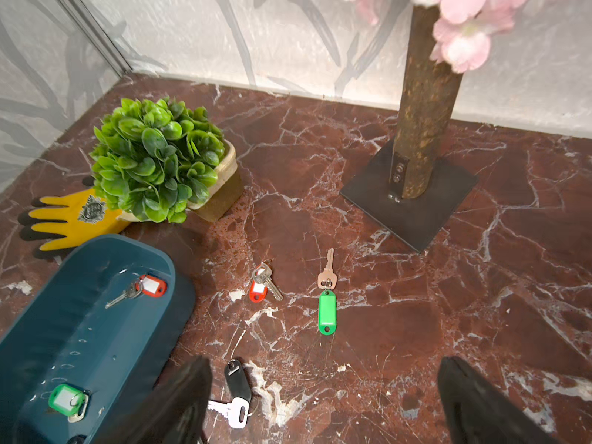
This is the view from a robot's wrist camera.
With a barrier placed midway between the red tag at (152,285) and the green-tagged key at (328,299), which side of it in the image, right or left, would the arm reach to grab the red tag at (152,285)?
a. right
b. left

b.

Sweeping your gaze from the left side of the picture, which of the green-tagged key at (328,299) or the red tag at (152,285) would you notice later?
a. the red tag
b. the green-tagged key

b.

